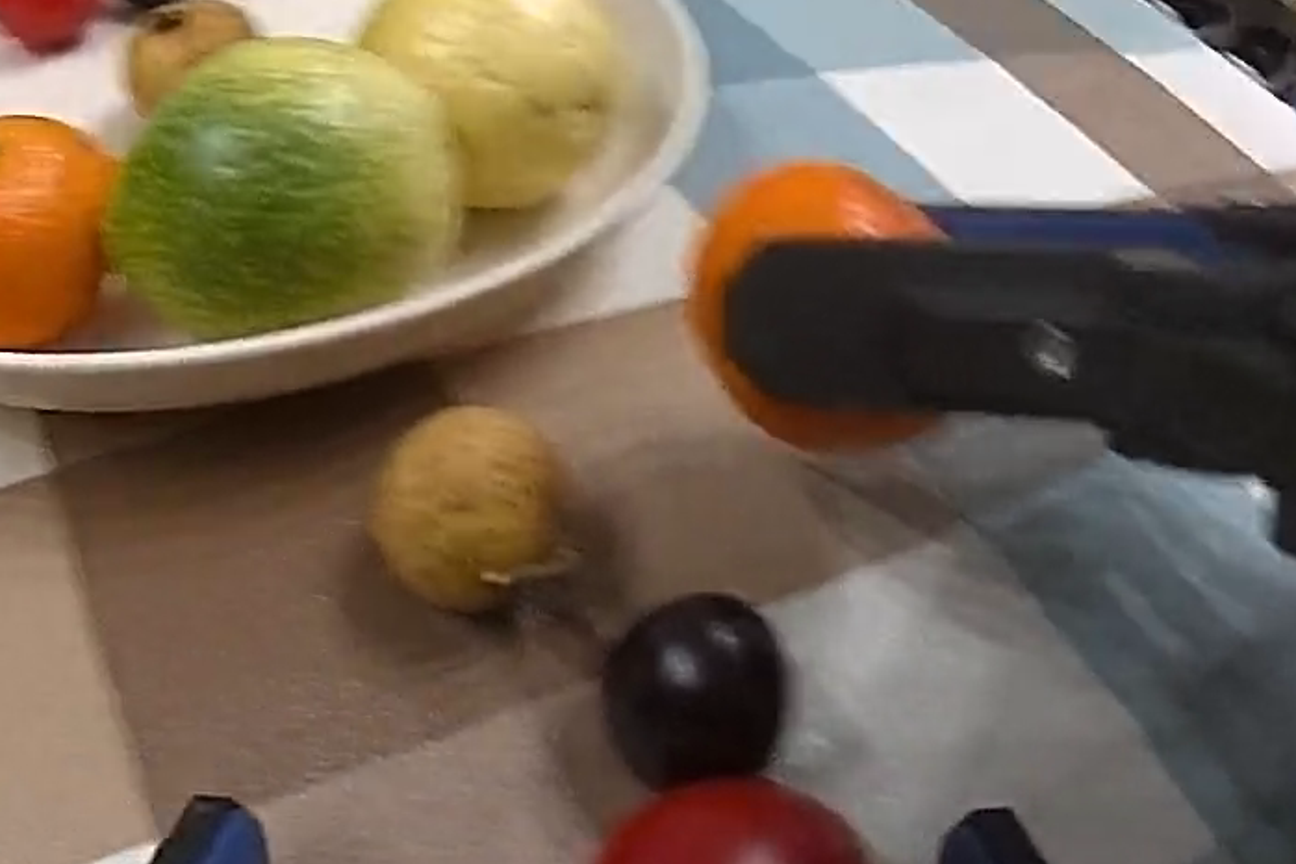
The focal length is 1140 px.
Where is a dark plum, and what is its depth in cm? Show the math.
Pixel: (696, 686)
Edge pixels: (603, 707), (791, 672)
Size in pixels = √((791 − 603)² + (707 − 672)²) = 191 px
Real size ≈ 2.8 cm
Depth = focal length × real size ÷ size in pixels = 1140 × 2.8 ÷ 191 = 16.7 cm
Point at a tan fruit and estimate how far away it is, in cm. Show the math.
Pixel: (468, 507)
Edge pixels: (380, 556), (559, 458)
Size in pixels = √((559 − 380)² + (556 − 458)²) = 204 px
Real size ≈ 3.3 cm
Depth = focal length × real size ÷ size in pixels = 1140 × 3.3 ÷ 204 = 18.4 cm
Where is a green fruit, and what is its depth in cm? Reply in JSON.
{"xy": [282, 214], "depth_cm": 18.5}
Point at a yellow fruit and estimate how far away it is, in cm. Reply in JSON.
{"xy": [514, 71], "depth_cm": 22.0}
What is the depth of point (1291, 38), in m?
1.480
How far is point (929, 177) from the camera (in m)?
0.310
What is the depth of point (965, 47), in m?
0.378
